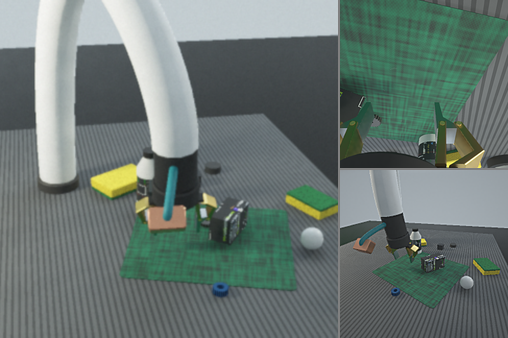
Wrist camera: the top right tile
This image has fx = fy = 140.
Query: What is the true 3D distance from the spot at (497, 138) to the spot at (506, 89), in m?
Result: Approximately 0.146 m
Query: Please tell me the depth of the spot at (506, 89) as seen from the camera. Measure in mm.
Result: Approximately 183 mm
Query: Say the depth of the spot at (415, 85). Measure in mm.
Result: Approximately 182 mm
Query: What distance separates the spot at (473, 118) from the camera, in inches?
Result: Approximately 9.2 in
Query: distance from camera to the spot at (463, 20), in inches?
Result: Approximately 4.9 in
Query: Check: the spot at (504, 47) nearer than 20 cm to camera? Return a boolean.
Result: True
